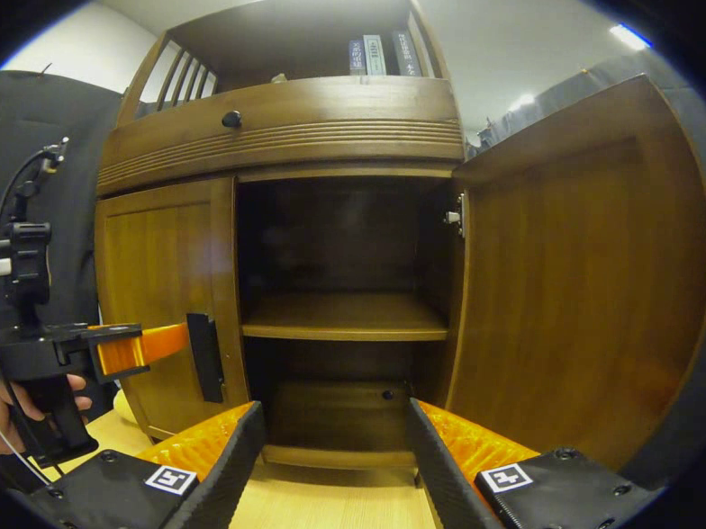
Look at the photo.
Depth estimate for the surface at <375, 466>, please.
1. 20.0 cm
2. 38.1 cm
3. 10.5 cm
2.
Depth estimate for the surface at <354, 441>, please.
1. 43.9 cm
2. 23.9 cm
1.
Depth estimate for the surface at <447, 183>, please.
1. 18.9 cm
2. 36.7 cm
2.
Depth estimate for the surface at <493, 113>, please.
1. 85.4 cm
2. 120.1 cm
2.
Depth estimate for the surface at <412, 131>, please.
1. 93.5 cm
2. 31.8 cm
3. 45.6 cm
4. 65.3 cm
2.
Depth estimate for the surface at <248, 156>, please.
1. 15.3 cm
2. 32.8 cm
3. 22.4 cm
2.
